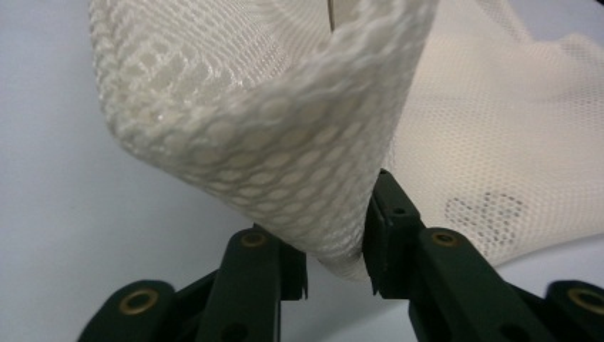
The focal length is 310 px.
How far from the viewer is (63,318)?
4.92 inches

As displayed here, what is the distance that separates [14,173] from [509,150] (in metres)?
0.29

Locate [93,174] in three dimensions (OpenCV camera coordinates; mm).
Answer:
(-107, 2, 157)

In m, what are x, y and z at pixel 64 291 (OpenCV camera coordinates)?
(-0.100, 0.051, 0.130)

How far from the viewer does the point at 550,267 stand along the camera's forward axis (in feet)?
0.61

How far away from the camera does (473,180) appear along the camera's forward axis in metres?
0.20

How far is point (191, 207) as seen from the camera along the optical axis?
0.16m

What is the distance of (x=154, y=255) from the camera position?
0.14 m

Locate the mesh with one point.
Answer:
(271,128)

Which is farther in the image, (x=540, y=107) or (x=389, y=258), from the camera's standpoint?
(x=540, y=107)

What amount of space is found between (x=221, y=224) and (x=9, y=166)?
0.349ft

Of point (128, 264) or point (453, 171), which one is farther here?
point (453, 171)

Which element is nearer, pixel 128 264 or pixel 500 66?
pixel 128 264

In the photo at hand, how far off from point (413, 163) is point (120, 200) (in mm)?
169

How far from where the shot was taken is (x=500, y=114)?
0.24 meters

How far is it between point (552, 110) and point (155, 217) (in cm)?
31.2

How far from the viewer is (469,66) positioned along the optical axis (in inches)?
10.47

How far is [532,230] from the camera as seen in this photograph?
185 mm
